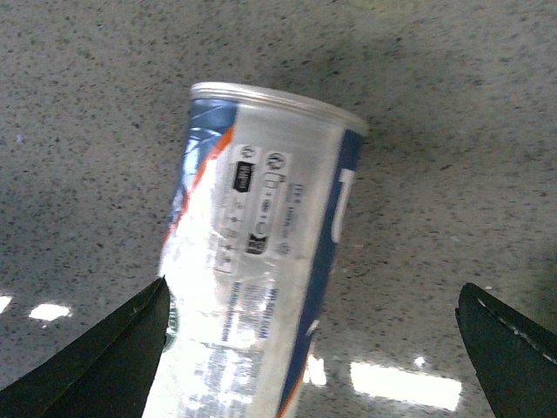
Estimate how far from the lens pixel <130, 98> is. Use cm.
19.1
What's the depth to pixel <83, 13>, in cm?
18.9
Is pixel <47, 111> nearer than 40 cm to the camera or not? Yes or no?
yes
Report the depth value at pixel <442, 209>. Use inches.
7.1
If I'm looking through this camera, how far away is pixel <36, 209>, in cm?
20.5
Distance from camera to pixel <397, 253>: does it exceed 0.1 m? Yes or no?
yes
